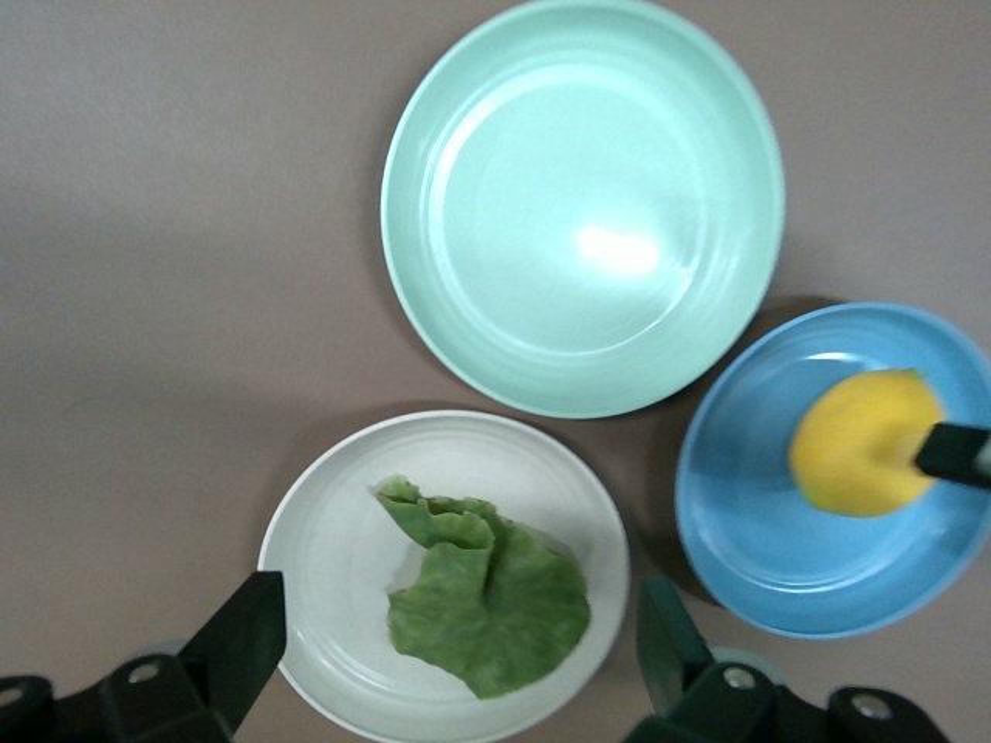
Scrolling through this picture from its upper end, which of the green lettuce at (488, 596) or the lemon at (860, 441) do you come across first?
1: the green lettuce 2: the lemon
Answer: 2
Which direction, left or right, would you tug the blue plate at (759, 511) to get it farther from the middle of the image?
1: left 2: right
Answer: 2
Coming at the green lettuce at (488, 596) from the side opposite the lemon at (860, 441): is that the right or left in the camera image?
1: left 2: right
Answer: 1
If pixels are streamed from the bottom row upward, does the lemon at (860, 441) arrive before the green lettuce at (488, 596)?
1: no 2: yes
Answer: 1
